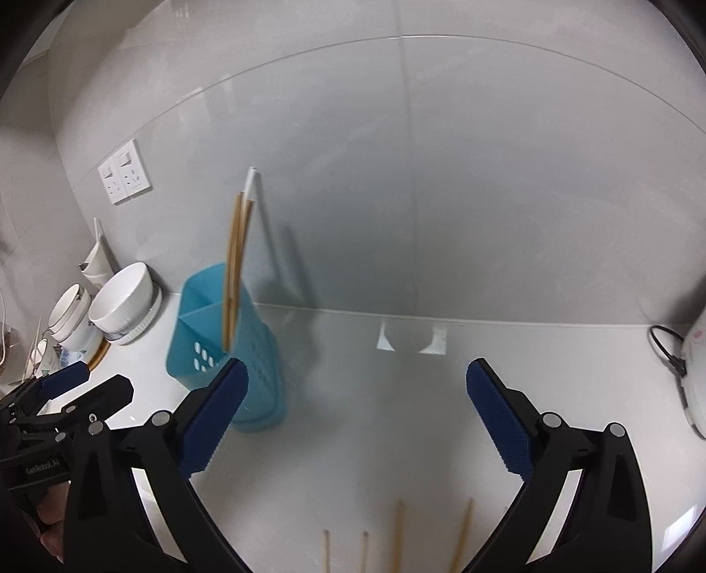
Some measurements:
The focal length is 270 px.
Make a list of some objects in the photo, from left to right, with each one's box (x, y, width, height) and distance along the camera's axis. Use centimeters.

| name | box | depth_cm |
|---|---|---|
| blue plastic utensil holder | [166, 264, 120, 168] | 26.2 |
| wooden chopstick | [222, 193, 21, 160] | 24.2 |
| wooden chopstick | [229, 200, 25, 150] | 24.4 |

